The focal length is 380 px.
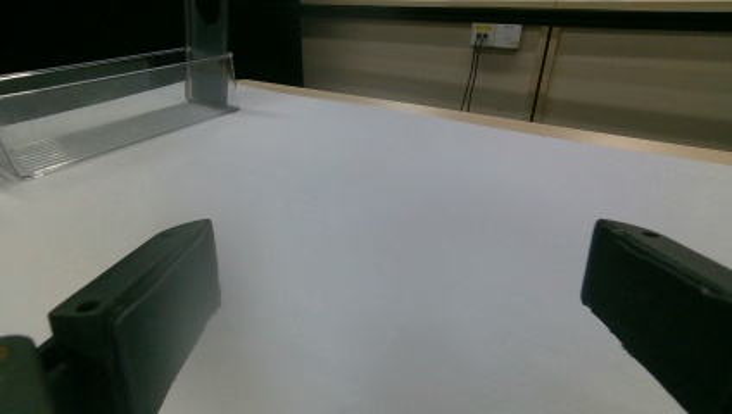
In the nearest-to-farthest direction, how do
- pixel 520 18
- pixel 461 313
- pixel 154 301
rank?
pixel 154 301
pixel 461 313
pixel 520 18

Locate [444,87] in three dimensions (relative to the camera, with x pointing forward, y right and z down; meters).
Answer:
(1.533, 0.323, -0.489)

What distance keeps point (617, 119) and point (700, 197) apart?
4.161ft

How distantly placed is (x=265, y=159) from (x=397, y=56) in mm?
1361

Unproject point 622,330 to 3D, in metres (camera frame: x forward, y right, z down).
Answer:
(0.083, 0.057, 0.028)

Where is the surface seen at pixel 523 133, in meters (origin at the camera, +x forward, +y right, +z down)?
(0.406, 0.172, -0.079)

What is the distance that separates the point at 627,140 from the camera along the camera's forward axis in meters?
0.432

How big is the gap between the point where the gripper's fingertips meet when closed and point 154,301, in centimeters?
6.7

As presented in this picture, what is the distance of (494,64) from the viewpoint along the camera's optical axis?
1.414m

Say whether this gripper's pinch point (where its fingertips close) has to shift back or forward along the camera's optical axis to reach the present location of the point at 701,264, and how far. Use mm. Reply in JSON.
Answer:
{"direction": "back", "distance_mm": 42}

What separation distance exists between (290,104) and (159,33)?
2.582 ft

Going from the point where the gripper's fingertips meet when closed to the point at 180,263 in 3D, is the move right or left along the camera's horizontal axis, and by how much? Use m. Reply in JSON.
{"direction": "left", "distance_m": 0.045}

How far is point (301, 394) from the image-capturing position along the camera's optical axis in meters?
0.158

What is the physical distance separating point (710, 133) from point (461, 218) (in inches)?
57.42

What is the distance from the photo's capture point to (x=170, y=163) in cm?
36.4

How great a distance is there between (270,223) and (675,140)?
1537 millimetres

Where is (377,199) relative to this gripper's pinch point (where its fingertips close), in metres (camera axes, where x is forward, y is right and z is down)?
(0.181, 0.000, -0.012)

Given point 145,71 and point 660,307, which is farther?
point 145,71

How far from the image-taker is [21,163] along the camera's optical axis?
333 millimetres

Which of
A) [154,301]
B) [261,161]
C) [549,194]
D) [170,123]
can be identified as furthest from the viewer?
[170,123]

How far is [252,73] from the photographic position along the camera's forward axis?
1.340m

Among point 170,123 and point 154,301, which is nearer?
point 154,301

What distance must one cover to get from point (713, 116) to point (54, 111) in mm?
1666

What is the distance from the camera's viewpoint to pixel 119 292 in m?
0.059

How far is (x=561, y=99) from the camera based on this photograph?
1.381m

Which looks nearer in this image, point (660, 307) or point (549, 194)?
point (660, 307)

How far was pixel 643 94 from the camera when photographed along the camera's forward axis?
4.142ft
